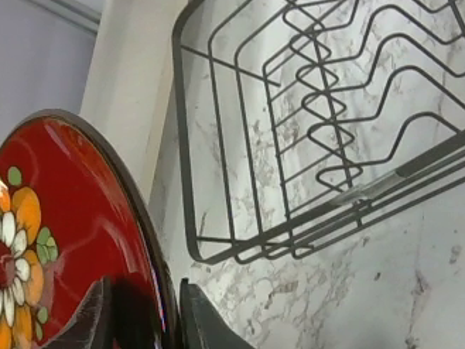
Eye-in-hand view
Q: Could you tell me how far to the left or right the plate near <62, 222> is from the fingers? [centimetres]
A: Left by 2.9 centimetres.
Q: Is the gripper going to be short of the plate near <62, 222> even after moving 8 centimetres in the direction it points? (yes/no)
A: No.
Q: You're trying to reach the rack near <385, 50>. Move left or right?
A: Right.
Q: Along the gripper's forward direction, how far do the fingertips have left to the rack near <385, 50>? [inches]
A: 12.2 inches.
